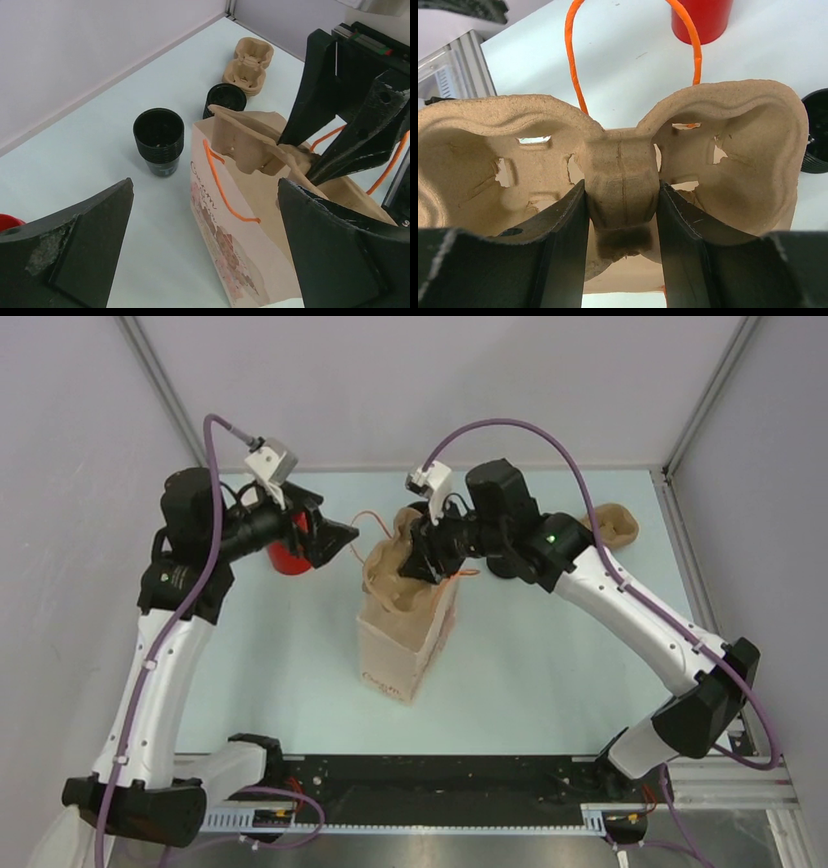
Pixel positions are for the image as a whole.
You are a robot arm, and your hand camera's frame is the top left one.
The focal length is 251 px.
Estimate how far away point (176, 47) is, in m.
0.774
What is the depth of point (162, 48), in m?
0.765
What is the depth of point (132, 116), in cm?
62.4
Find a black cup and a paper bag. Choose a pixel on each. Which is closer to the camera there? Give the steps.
Black cup: pixel (158, 138), depth ≈ 50.5 cm
Paper bag: pixel (224, 243), depth ≈ 34.9 cm
Comparison: 34.9 < 50.5
Closer: paper bag
